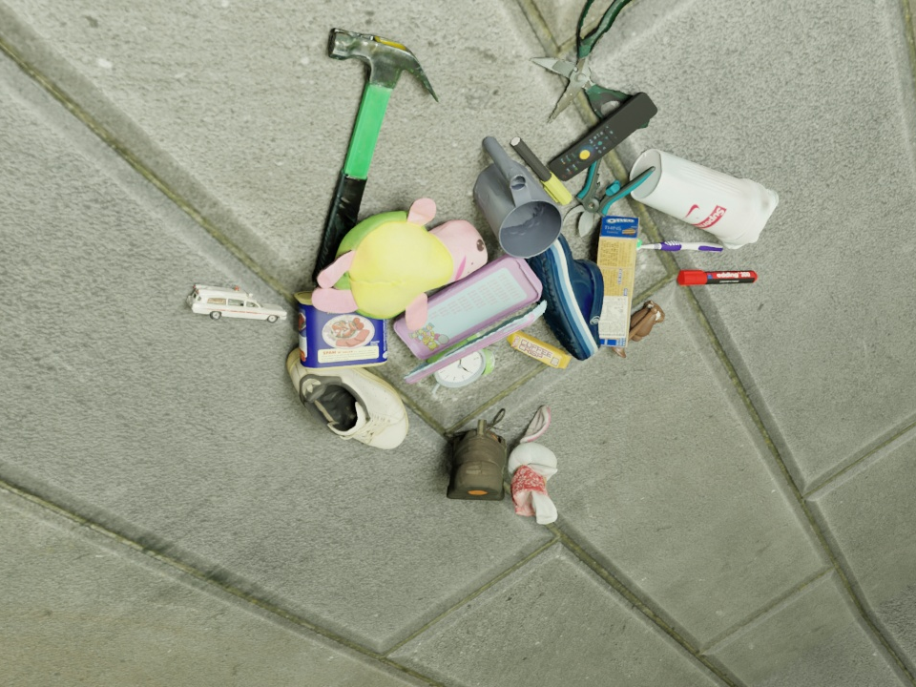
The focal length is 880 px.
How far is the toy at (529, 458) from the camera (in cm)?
139.7
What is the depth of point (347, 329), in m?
1.093
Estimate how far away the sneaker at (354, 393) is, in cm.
121.8
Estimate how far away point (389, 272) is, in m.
1.027
